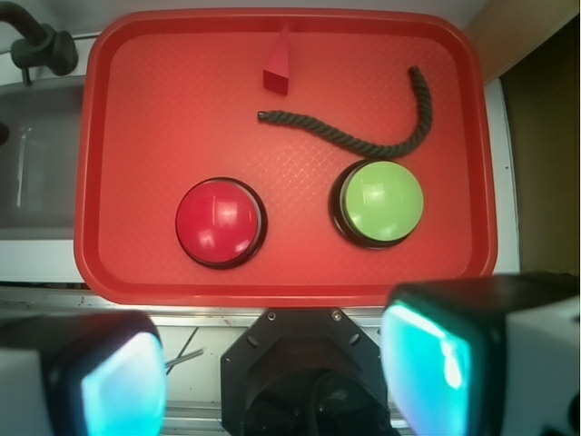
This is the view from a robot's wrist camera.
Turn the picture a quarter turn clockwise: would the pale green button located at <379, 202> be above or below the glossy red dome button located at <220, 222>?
below
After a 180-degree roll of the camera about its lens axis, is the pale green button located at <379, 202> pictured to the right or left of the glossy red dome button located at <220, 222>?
left
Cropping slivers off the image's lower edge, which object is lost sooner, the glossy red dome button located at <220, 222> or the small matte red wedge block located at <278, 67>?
the glossy red dome button
